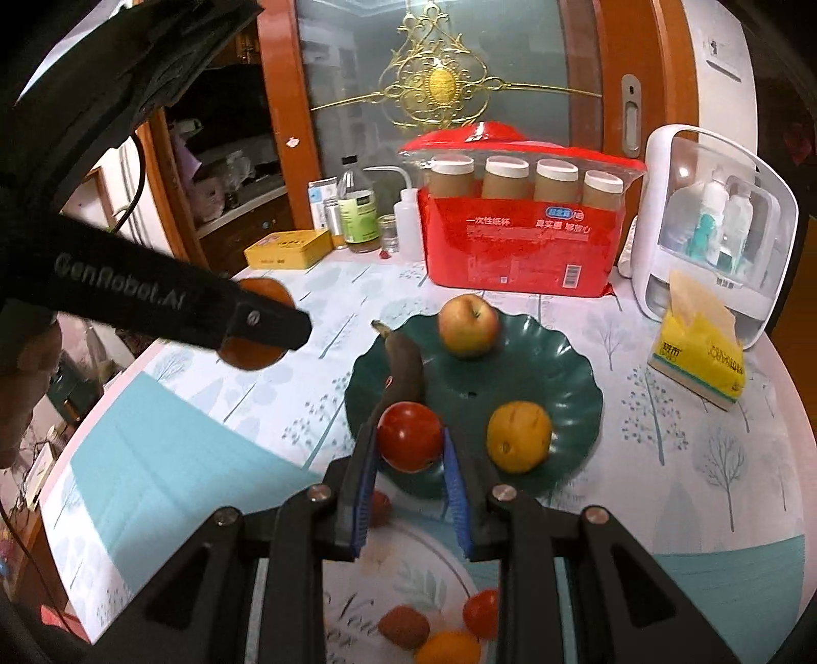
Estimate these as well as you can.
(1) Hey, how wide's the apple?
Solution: roughly 6 centimetres
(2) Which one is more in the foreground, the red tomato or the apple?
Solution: the red tomato
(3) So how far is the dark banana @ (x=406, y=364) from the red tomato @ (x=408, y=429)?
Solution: roughly 18 centimetres
